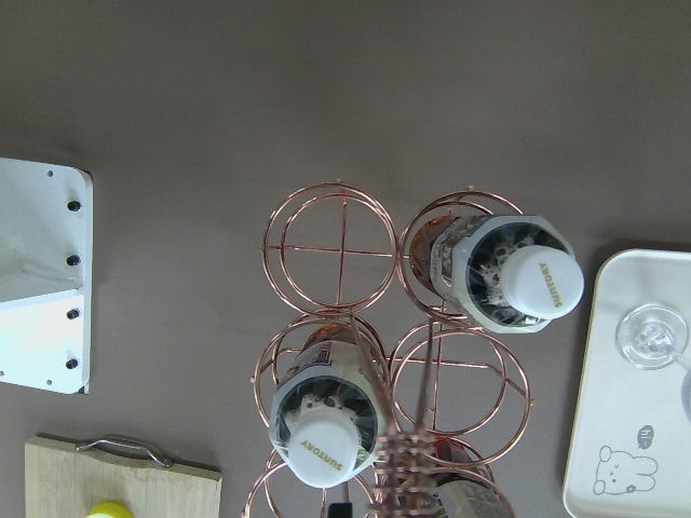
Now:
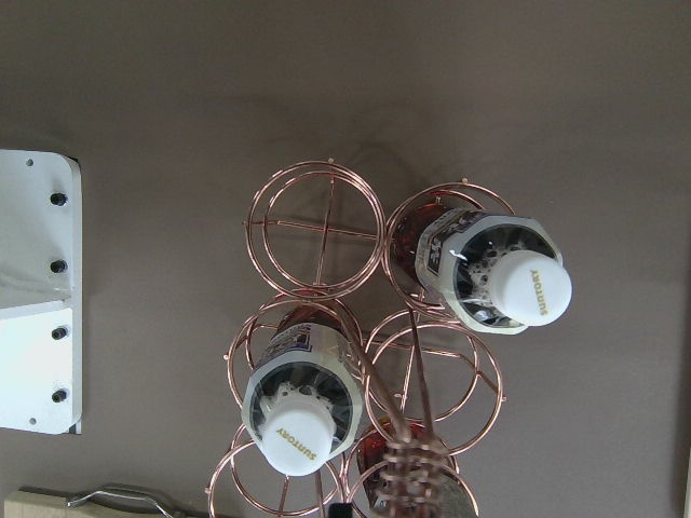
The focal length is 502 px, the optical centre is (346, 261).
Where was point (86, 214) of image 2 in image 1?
[97, 218]
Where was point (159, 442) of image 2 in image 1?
[152, 406]
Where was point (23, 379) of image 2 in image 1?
[41, 348]
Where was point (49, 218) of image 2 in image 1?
[65, 221]
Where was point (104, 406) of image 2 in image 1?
[108, 374]
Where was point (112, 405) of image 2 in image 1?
[115, 373]
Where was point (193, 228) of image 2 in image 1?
[186, 237]
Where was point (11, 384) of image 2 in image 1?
[31, 352]
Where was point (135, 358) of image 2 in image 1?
[134, 338]
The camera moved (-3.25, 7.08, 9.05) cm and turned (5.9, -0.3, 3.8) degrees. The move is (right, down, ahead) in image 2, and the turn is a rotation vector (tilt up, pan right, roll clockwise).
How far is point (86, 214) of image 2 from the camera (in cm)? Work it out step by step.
Same point in image 1: (97, 218)
Lens distortion: small
Corrected for the turn = (97, 218) rotated by (-5.9, 0.3, -3.8) degrees = (100, 286)
Parallax in y = 286 - 214 = 72 px
Pixels from centre = 286 - 261 = 25 px
Depth = (focal length · move down - pixels from centre · move ahead) / parallax = (502 · 7.08 - 25 · 9.05) / 72 = (3554.16 - 226.25) / 72 = 3327.91 / 72 = 46.2 cm
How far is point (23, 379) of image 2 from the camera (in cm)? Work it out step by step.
Same point in image 1: (41, 348)
Lens distortion: small
Corrected for the turn = (41, 348) rotated by (-5.9, 0.3, -3.8) degrees = (45, 423)
Parallax in y = 423 - 379 = 44 px
Pixels from centre = 423 - 261 = 162 px
Depth = (focal length · move down - pixels from centre · move ahead) / parallax = (502 · 7.08 - 162 · 9.05) / 44 = (3554.16 - 1466.1) / 44 = 2088.06 / 44 = 47.5 cm
